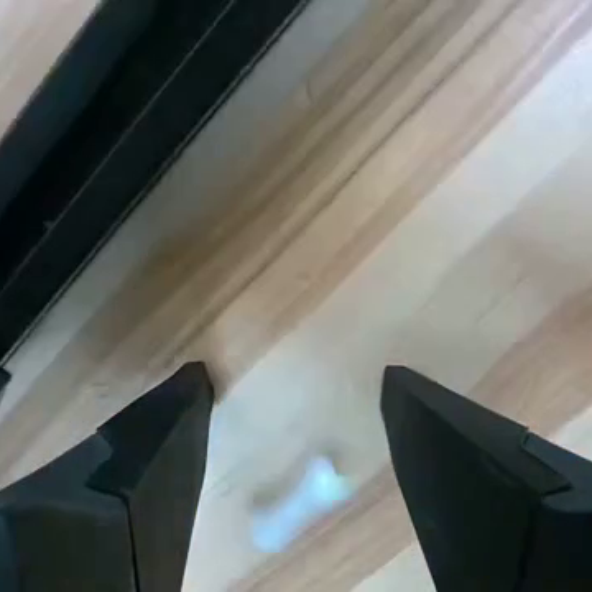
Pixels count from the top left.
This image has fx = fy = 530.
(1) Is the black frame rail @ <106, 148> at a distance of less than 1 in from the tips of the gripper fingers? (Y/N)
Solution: N
